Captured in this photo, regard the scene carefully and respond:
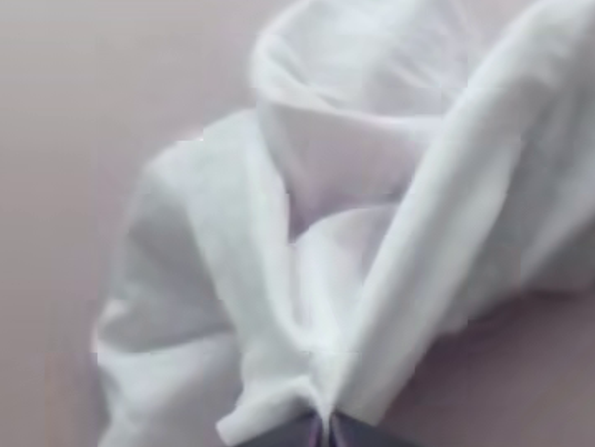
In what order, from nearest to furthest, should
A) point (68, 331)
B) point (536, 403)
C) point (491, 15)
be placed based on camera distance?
1. point (68, 331)
2. point (536, 403)
3. point (491, 15)

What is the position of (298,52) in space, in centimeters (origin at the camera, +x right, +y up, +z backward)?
(0.0, 6.8, -21.9)

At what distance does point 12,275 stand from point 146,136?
0.080 metres

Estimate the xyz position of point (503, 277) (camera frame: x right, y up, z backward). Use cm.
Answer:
(7.9, -2.0, -20.8)

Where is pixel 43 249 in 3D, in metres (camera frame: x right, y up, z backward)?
(-0.098, -0.008, -0.205)

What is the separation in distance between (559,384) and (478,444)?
0.053 m

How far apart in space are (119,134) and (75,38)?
0.202 ft

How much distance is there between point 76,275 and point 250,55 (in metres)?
0.131

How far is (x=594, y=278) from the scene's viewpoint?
256 mm

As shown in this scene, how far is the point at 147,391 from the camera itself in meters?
0.160

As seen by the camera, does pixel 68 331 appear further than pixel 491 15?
No

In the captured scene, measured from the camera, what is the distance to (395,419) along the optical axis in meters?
0.210

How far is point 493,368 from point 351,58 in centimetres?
14.2

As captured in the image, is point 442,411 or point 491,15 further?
point 491,15

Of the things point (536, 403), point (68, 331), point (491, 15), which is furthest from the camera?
point (491, 15)

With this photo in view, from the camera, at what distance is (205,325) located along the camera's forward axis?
0.167 m

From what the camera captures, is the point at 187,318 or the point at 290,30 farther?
the point at 290,30

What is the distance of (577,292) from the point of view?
0.257m

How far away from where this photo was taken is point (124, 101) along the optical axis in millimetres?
239

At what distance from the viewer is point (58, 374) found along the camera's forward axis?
188 millimetres

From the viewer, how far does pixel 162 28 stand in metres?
0.261

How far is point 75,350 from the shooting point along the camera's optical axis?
193 millimetres

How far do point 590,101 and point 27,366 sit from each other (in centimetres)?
26.3
